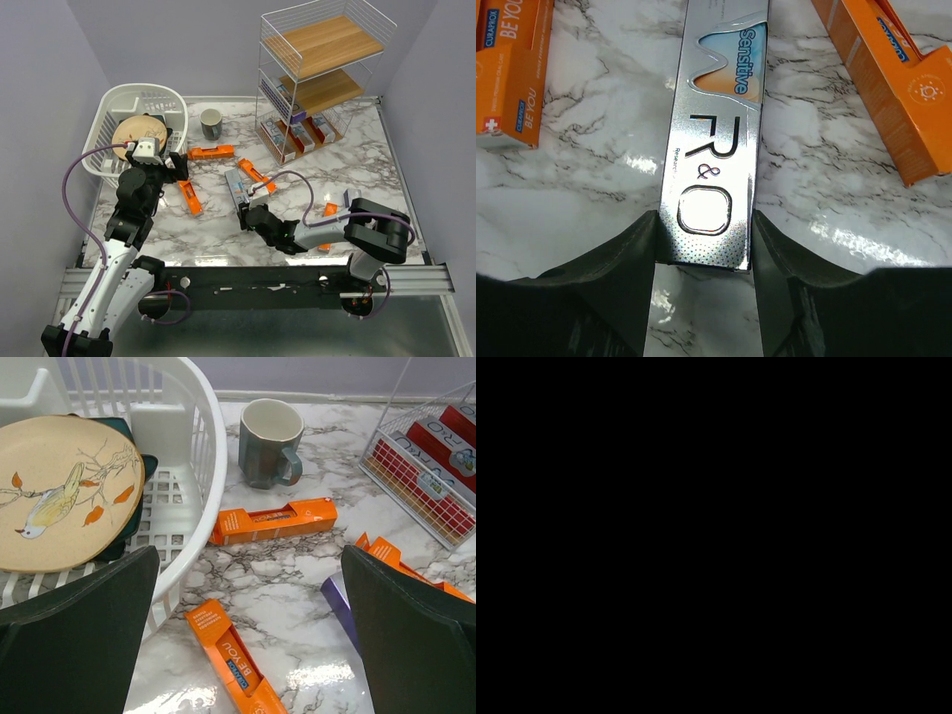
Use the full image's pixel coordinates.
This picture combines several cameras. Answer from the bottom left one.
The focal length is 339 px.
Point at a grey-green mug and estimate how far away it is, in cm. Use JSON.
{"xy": [272, 443], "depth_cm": 41.6}
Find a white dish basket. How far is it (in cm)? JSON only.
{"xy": [194, 429], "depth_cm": 44.5}
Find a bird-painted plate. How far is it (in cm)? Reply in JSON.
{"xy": [56, 490], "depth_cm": 38.1}
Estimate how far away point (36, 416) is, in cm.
41.6
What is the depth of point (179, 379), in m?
0.418
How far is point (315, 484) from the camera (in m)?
0.531
